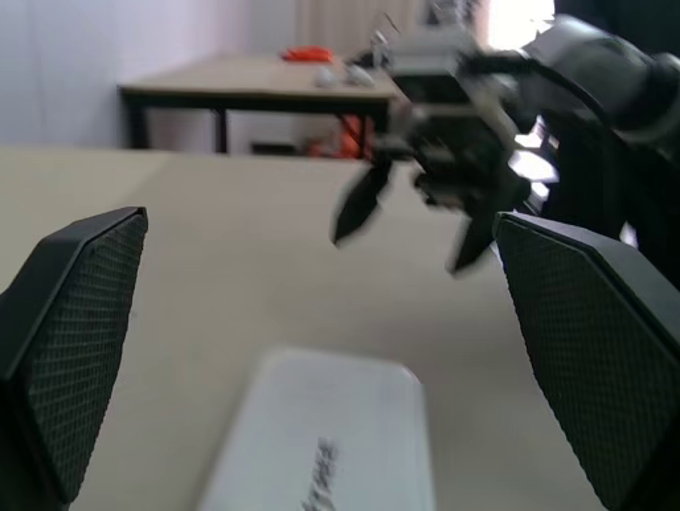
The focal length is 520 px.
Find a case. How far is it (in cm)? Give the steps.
Position in the image: (326, 432)
Endpoints: (229, 428), (427, 428)
Size in pixels = 427 − 229 = 198 px
Real size ≈ 10.4 cm
Distance from the camera = focal length × real size ÷ size in pixels = 520 × 10.4 ÷ 198 = 27.3 cm
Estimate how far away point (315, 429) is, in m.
0.267
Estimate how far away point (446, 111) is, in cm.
30.0
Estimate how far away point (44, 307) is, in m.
0.063
